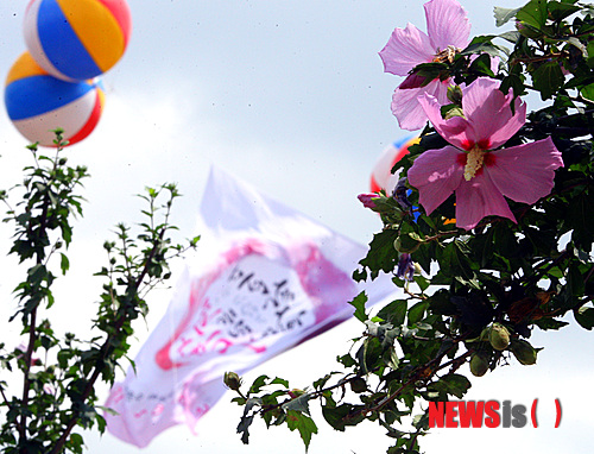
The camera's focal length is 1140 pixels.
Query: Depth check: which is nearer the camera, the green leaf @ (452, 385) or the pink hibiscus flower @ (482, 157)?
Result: pink hibiscus flower
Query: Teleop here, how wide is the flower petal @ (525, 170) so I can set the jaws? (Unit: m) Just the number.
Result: 0.036
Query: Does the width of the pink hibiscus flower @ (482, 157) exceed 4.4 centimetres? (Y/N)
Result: Y
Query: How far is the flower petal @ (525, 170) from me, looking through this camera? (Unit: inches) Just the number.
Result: 28.5
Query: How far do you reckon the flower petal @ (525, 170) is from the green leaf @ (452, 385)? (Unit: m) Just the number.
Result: 0.214
